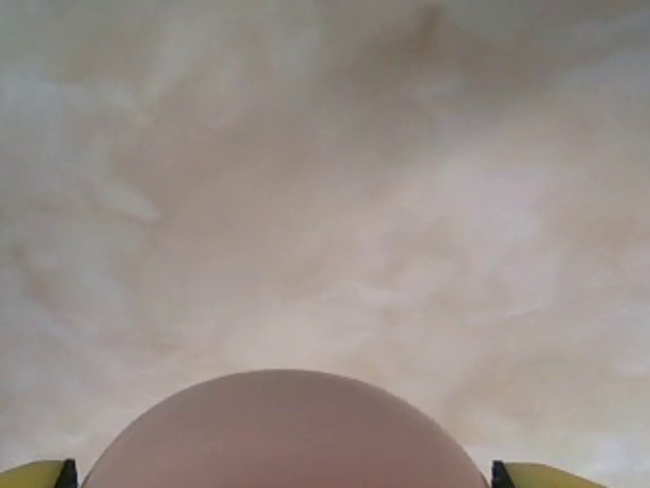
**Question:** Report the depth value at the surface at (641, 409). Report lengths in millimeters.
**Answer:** 148 mm.

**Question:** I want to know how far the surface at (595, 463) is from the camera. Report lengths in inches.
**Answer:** 6.1 in.

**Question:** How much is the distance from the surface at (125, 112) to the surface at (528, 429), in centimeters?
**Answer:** 11.4 cm.

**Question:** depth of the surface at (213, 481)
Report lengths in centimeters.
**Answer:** 7.8 cm.

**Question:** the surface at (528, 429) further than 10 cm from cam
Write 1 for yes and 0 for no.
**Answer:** 1

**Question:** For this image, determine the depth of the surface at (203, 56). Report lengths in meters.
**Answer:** 0.168 m.

